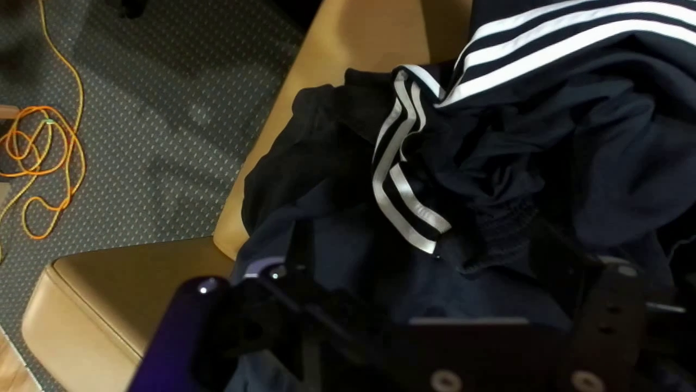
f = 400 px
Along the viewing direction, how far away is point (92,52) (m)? Maybe 1.336 metres.
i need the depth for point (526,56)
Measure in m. 0.282 metres or so.
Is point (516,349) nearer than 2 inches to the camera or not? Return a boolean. False
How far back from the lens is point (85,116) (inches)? Somewhere near 53.0 inches.
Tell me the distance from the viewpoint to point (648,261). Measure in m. Close to 0.270 metres.
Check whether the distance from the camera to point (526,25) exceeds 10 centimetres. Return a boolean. True
